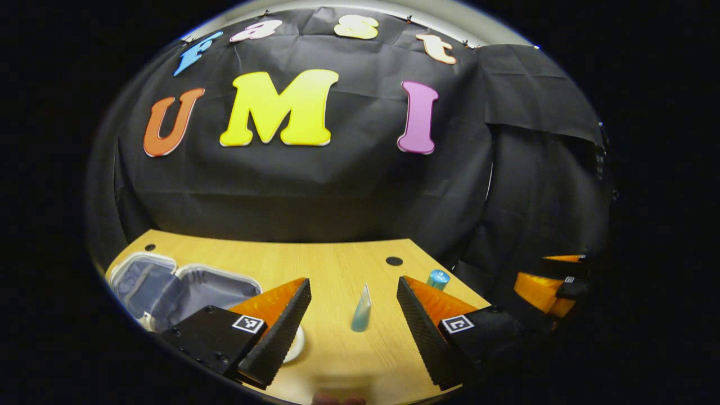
[request] Find the real distance, not the image one, between the point at (230, 140) and the point at (265, 116).
[reply] approximately 128 mm
[request] Which of these two is further from the camera: the point at (500, 171), the point at (348, 139)?
[reply] the point at (500, 171)
[request] farther from camera: the point at (419, 97) or the point at (265, 116)?
[reply] the point at (419, 97)
[request] The point at (230, 140) further away than the point at (441, 122)?
[reply] no
[request] Find the depth of the point at (369, 145).
[reply] approximately 502 mm
